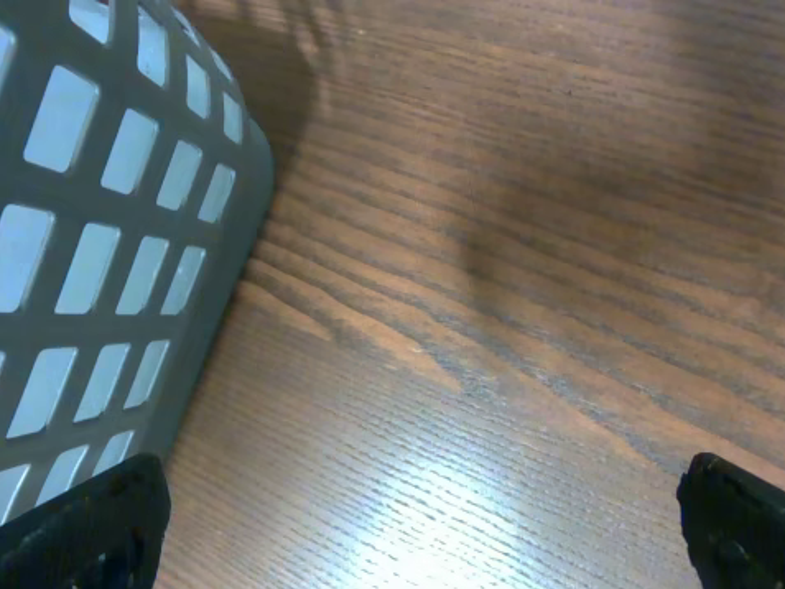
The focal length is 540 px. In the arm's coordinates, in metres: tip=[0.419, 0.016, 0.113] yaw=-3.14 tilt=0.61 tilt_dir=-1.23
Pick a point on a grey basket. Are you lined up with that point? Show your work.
Grey basket: at (79, 162)
Going straight down, the gripper lands at: (484, 418)
Error right in the image ≈ -0.085 m
Error up in the image ≈ 0.069 m
Image right, in the arm's axes = (cos(yaw), sin(yaw)) = (cos(-3.14), sin(-3.14)) = (-1.000, -0.002)
Image up, in the arm's axes = (-sin(yaw), cos(yaw)) = (0.002, -1.000)
Move = error right · image right + error up · image up = -0.085 · (-1.000, -0.002) + 0.069 · (0.002, -1.000) = (0.085, -0.069) m
New position = tip + move = (0.419, 0.016) + (0.085, -0.069) = (0.504, -0.053) m
Length of the move = √(0.085² + (-0.069)²) = 0.109 m
Lined up (within 0.02 m)? 0.109 ≥ 0.02, so no
